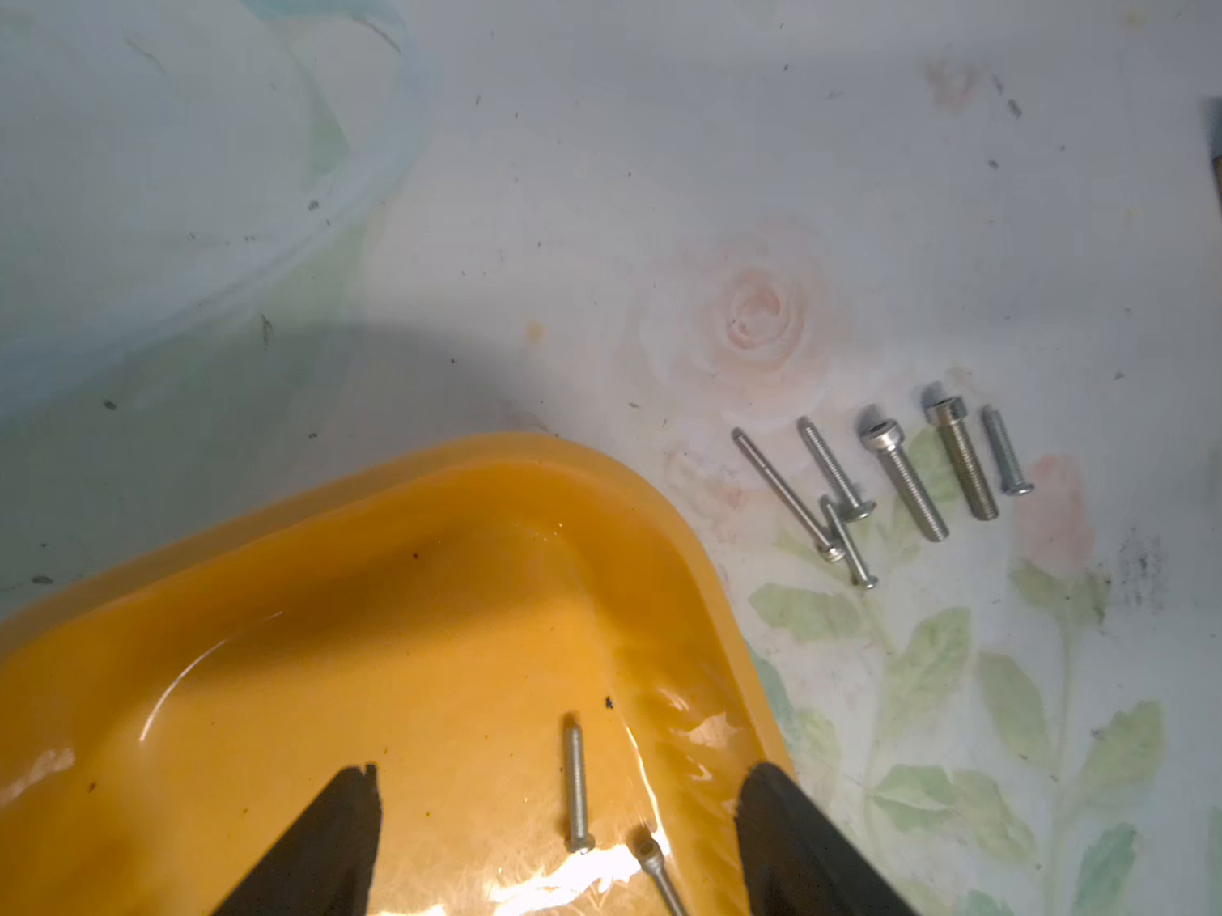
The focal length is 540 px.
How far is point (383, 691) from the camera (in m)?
0.162
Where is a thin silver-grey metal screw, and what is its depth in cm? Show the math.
Position in the image: (884, 435)
Endpoints: (874, 425), (947, 536)
Apparent size = sqrt((947 - 874)^2 + (536 - 425)^2) = 133 px
Actual size: about 5.0 cm
Depth = focal length * actual size / apparent size = 540 * 5.0 / 133 = 20.3 cm
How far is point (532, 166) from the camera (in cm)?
19.4
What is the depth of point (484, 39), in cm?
19.5
